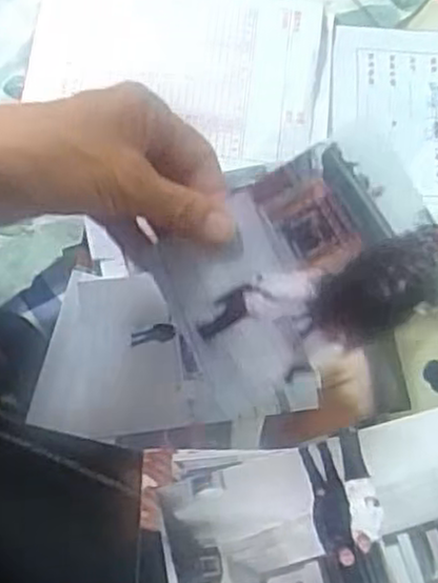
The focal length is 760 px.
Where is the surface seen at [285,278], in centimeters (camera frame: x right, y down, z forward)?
(3.0, -0.6, 34.6)

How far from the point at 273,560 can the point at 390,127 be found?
0.998ft

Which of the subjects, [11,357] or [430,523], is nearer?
[430,523]

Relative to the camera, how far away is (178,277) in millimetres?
363

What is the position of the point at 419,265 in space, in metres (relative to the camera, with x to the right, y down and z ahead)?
(0.086, -0.011, 0.322)

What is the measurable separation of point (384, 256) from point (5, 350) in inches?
9.19

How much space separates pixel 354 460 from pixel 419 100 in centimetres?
29.2

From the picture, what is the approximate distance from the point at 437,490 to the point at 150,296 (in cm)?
21.1

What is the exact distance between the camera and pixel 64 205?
0.332 metres

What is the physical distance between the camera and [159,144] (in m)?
0.343

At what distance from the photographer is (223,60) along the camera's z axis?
1.600 feet

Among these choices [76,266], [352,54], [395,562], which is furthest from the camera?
[352,54]

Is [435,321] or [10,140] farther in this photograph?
[435,321]

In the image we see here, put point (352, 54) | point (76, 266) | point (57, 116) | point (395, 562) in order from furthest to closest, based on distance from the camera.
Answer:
point (352, 54), point (76, 266), point (57, 116), point (395, 562)

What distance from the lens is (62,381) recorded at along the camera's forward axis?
43.4cm

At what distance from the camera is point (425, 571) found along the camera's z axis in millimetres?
281

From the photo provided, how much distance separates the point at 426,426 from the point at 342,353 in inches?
2.27

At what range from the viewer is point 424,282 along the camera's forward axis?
0.322 meters

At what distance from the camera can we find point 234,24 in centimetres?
49.4

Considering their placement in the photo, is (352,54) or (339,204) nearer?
(339,204)

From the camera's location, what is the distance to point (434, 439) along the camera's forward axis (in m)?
0.293

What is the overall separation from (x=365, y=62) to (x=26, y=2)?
0.236 m

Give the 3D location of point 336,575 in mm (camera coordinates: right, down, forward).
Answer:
(44, 105, 287)
